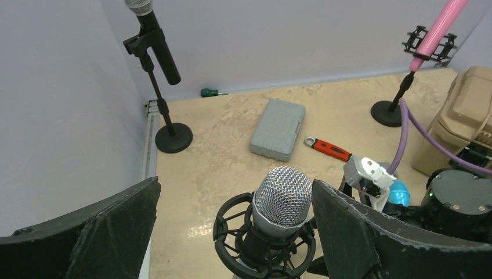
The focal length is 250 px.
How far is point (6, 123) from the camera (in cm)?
30.9
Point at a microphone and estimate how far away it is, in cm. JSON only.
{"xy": [282, 200], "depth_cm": 19.1}
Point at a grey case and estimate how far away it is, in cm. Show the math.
Position in the image: (278, 129)
Edges: (258, 122), (297, 136)
Apparent span = √((297 − 258)² + (136 − 122)²) = 41 px
Actual span ≈ 11.6 cm
Distance = focal length × actual span ÷ apparent span = 250 × 11.6 ÷ 41 = 70.7 cm
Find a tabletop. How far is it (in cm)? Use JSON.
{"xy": [232, 146], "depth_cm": 72.3}
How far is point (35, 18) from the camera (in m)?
0.385
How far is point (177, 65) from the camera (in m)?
0.792
